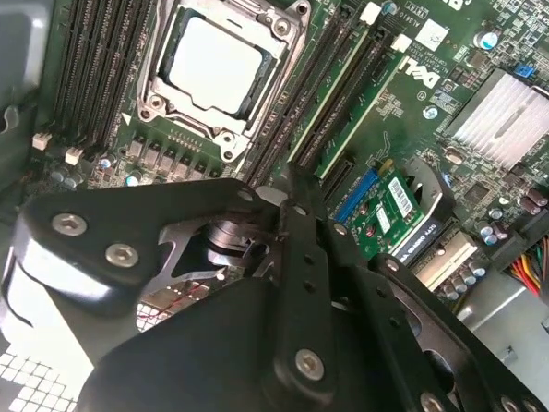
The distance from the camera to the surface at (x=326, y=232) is 5.1 inches.
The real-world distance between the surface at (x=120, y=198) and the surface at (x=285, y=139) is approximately 5.8 inches.
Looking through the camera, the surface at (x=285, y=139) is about 8.8 inches away.
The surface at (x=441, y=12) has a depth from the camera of 7.3 inches.
